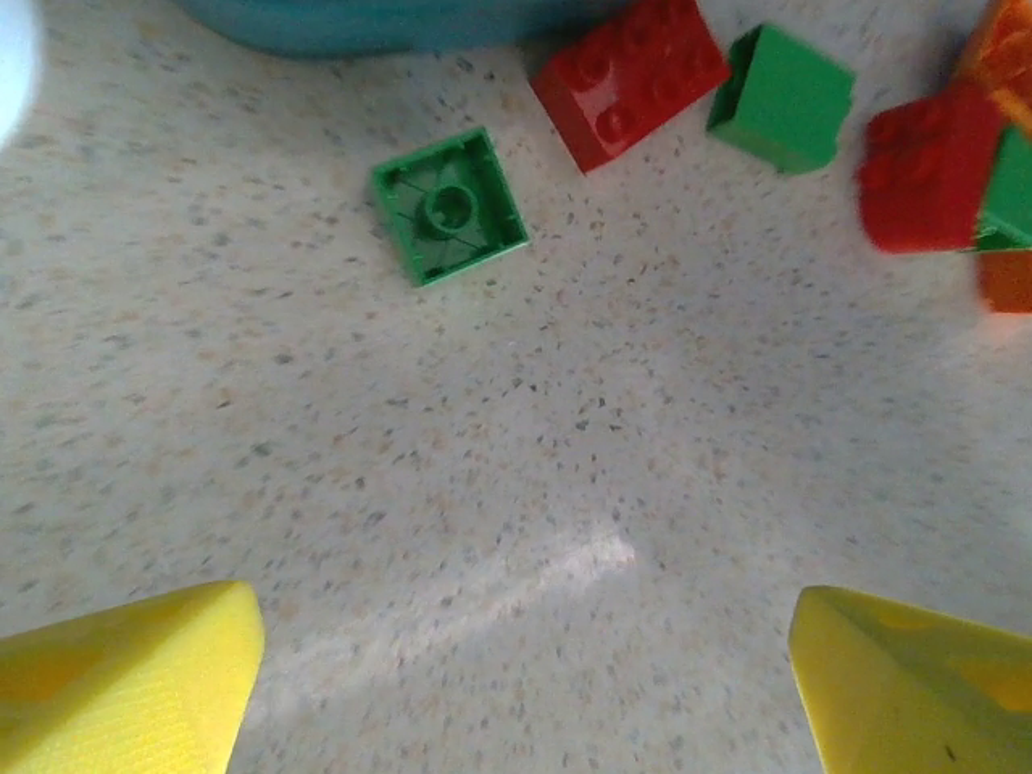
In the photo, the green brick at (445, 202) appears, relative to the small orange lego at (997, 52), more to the left.
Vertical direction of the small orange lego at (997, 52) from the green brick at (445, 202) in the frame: up
